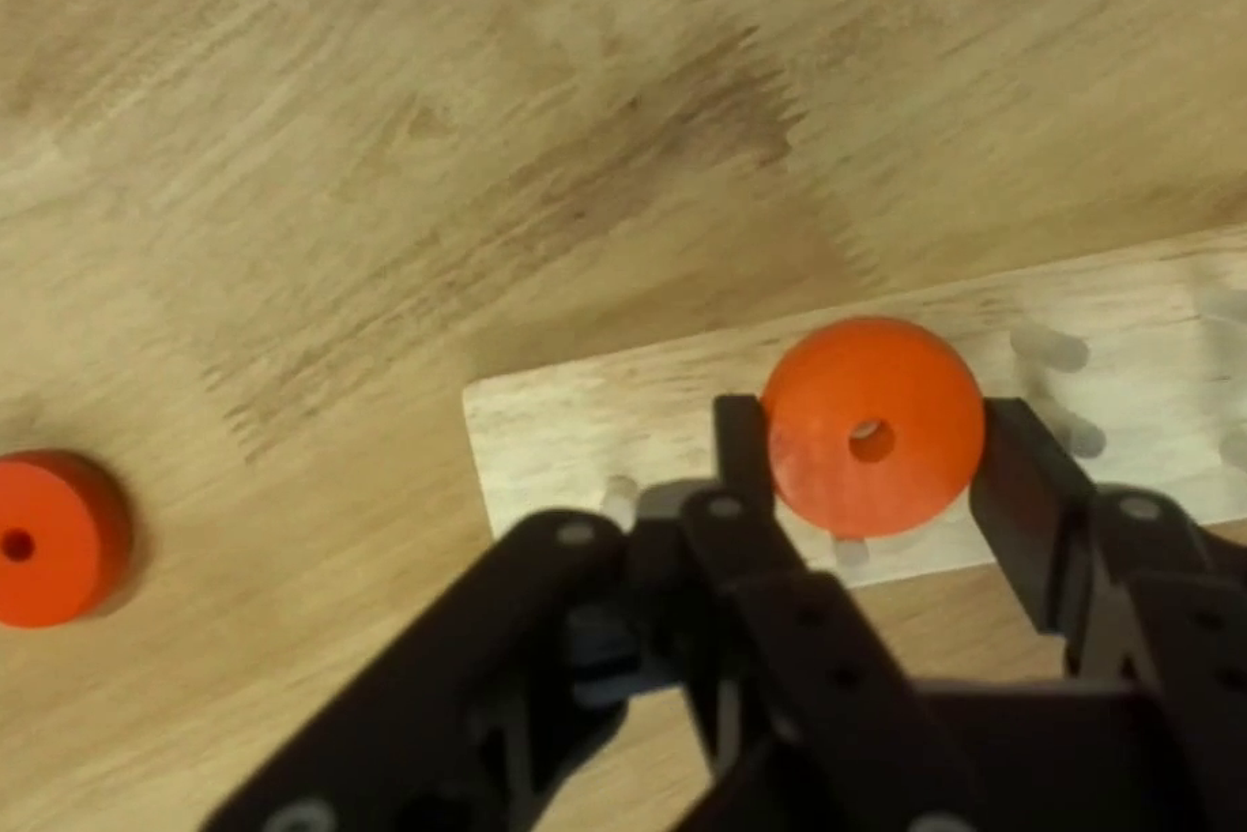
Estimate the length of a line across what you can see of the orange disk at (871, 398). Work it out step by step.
Actual size ~ 3.6 cm
Edge pixels: (859, 317), (893, 535)
Size in pixels = sqrt((893 - 859)**2 + (535 - 317)**2) = 221 px
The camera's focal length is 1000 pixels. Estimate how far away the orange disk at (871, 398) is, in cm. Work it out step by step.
Depth = focal length * actual size / size in pixels = 1000 * 3.6 / 221 = 16.3 cm
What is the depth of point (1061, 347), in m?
0.183
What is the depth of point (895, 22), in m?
0.192
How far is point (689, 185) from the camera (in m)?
0.198
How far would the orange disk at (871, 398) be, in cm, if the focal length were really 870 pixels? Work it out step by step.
Depth = focal length * actual size / size in pixels = 870 * 3.6 / 221 = 14.2 cm
